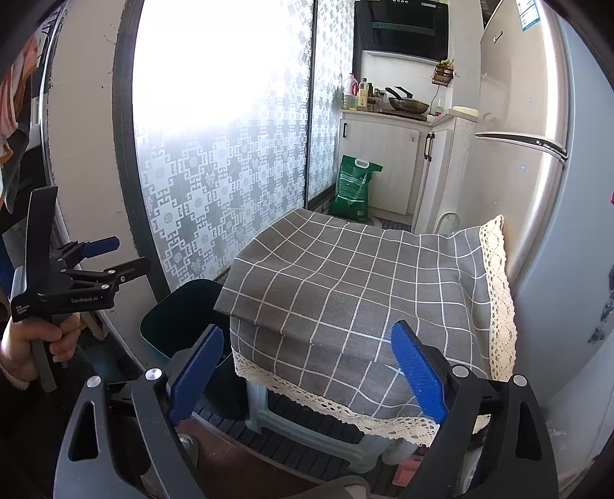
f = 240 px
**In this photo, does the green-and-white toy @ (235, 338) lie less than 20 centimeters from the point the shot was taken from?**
no green-and-white toy in view

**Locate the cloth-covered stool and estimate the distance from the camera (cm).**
(345, 291), 25.1 centimeters

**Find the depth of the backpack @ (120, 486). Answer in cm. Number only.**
not visible

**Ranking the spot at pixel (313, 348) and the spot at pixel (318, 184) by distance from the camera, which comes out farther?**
spot at pixel (318, 184)

